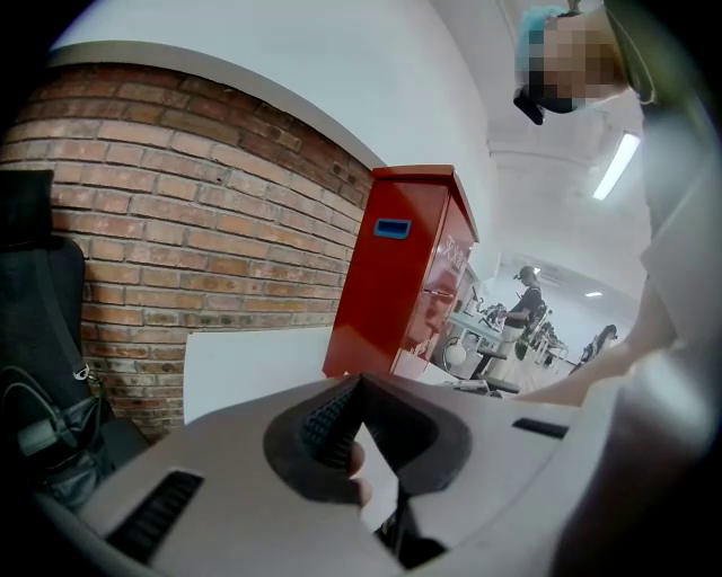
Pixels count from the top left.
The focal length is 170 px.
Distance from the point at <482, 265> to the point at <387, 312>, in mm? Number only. 2818
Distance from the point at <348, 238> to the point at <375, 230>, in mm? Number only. 361
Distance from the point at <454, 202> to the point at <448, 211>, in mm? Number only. 34
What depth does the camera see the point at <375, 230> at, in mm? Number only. 341
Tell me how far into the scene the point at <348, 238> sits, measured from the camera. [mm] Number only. 682
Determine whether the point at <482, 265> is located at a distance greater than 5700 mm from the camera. no
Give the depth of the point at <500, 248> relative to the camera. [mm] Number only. 2653
